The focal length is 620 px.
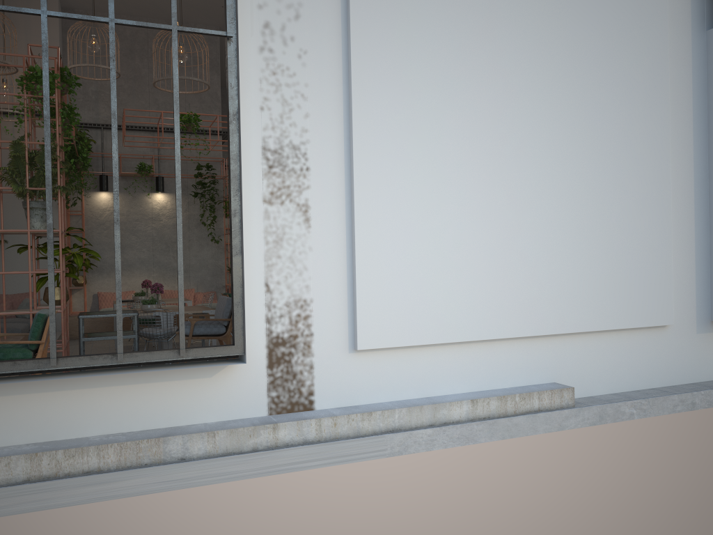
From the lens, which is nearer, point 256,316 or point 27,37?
point 256,316

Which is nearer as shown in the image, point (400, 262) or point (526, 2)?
point (400, 262)

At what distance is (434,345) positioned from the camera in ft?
19.6

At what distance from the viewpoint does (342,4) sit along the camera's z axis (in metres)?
5.62

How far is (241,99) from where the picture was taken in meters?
5.28

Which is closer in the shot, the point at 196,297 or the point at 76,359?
the point at 76,359

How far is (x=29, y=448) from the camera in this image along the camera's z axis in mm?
4549

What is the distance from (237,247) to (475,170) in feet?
8.25

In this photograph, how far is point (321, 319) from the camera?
218 inches

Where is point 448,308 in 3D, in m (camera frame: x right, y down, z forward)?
(0.88, 0.39, 5.95)

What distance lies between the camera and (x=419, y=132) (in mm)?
5833

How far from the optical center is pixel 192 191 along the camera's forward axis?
47.0 ft

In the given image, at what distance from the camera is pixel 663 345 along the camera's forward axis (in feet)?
23.3

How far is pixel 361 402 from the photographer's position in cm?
569

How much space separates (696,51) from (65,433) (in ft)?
25.5

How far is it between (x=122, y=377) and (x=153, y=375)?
232 mm

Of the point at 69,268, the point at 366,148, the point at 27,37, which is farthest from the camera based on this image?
the point at 27,37

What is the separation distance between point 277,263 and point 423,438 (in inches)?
80.2

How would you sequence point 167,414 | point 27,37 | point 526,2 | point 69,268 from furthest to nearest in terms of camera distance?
point 27,37 → point 69,268 → point 526,2 → point 167,414

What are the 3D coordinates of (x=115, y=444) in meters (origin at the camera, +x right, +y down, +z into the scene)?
(-1.81, 1.33, 4.64)

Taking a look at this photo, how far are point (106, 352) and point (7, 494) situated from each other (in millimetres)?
7018

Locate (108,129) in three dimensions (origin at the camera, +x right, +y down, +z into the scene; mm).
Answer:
(-5647, -3153, 14086)

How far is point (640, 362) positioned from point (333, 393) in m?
3.69
